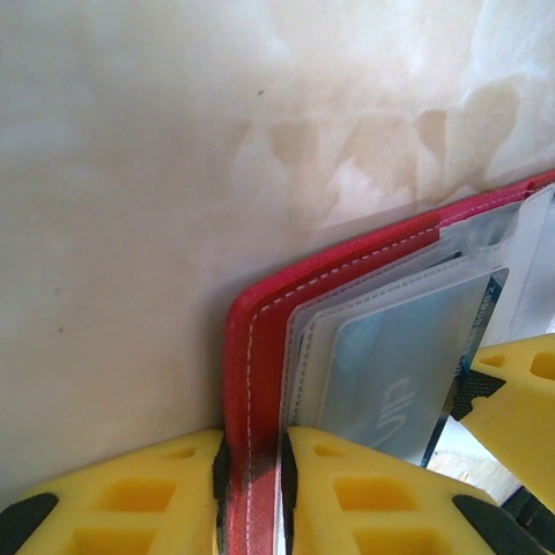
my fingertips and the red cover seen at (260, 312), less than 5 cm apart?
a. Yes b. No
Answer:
a.
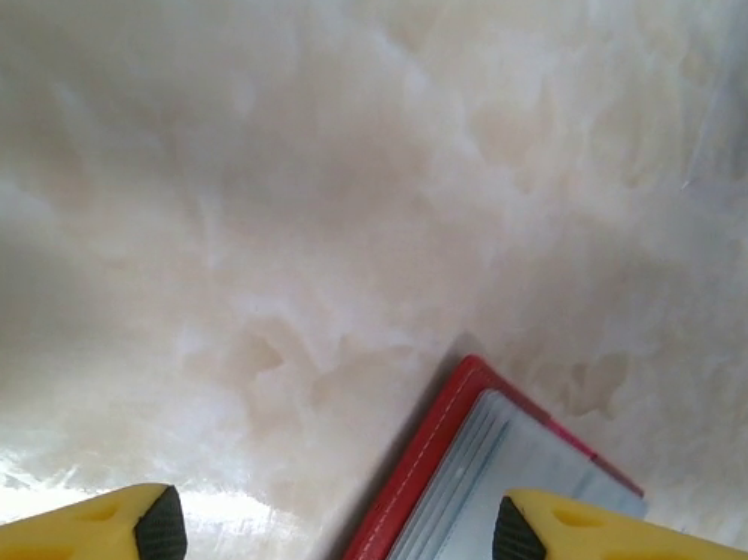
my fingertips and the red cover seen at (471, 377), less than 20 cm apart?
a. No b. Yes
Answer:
b.
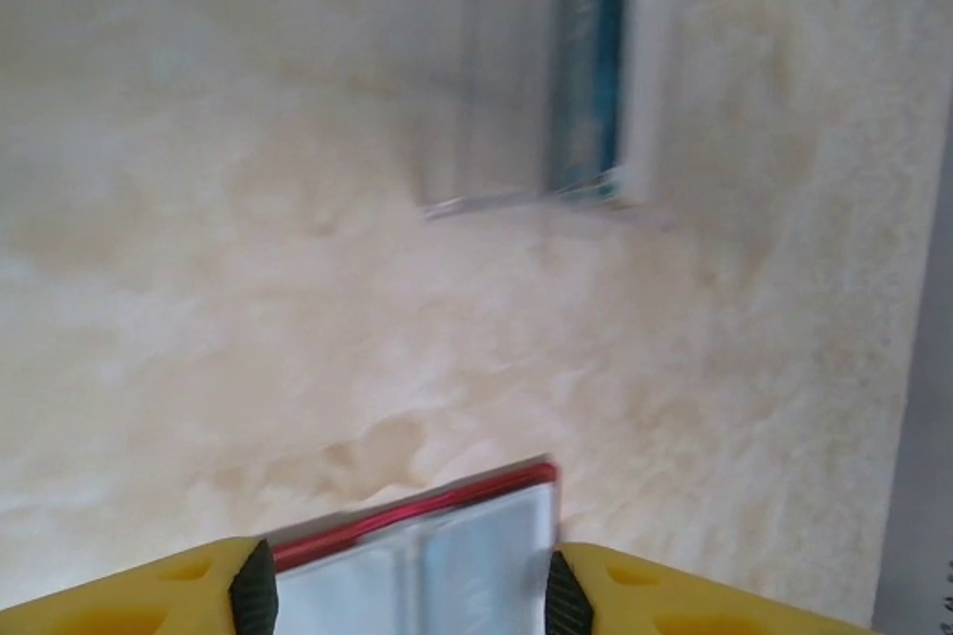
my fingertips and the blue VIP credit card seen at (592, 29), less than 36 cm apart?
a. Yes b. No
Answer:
a.
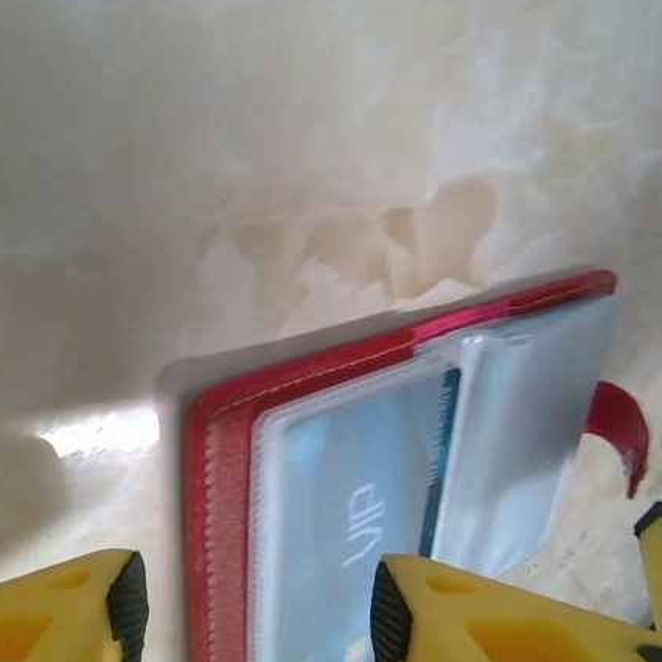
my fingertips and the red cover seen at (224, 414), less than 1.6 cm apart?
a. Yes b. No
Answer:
b.
